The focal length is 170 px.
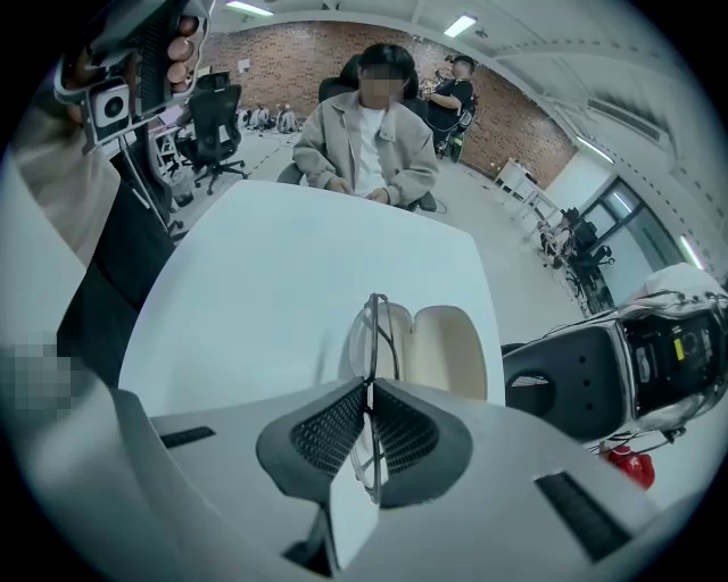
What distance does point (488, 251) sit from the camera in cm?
175.8

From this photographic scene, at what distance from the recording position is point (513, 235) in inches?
85.03

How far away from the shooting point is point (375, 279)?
0.861 ft

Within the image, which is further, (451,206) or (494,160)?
(494,160)

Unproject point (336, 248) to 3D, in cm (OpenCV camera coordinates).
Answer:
(-5.3, -7.3, 27.3)

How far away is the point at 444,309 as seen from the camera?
0.212m

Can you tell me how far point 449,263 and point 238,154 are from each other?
2996 mm

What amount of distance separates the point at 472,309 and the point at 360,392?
0.266m

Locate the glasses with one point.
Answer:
(372, 331)

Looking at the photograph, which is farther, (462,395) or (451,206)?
(451,206)

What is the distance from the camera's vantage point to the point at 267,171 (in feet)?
4.980

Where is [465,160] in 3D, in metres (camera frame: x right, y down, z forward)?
(2.275, -3.103, 3.105)

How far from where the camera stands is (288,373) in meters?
0.175

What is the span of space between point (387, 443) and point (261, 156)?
9.253 feet

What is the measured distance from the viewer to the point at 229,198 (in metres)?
0.275

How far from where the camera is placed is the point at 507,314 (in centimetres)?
136.6

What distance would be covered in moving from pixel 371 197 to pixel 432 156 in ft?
1.147

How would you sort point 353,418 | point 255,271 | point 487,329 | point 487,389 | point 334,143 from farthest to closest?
point 334,143, point 487,329, point 255,271, point 487,389, point 353,418
